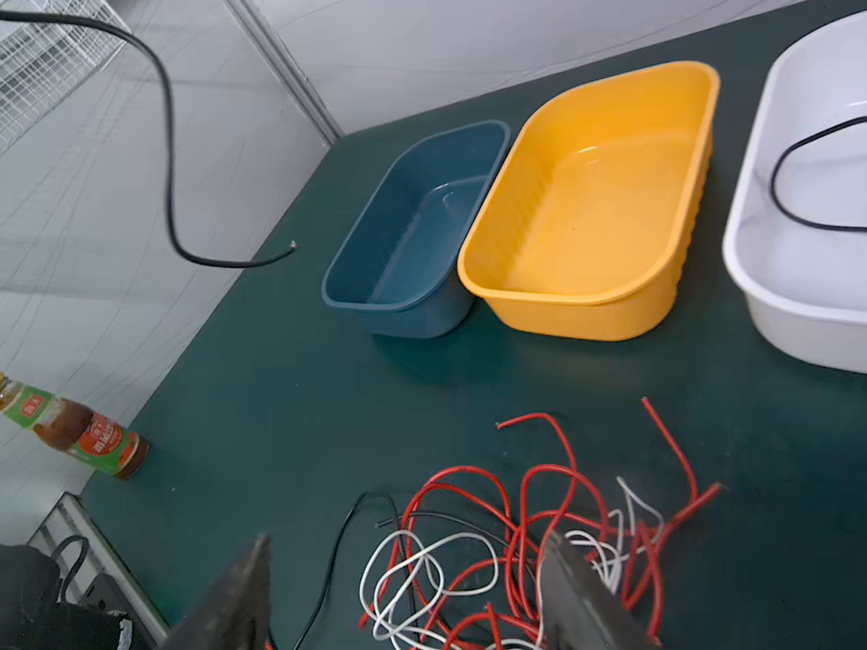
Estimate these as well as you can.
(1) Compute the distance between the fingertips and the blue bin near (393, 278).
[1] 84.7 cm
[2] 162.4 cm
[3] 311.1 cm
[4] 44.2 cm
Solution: 4
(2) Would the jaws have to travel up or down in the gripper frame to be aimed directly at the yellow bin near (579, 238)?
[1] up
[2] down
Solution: 2
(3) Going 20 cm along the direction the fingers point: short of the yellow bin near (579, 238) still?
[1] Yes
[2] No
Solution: 1
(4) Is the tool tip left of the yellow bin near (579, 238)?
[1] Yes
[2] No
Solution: 1
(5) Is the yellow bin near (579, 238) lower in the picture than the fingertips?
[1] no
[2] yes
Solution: 1
